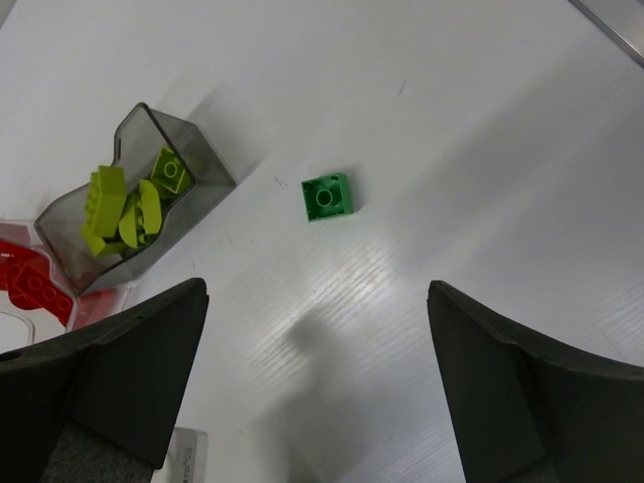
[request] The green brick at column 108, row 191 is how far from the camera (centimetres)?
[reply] 31.8
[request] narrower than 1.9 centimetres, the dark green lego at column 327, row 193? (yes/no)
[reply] No.
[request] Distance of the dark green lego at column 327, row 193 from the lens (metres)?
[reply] 0.307
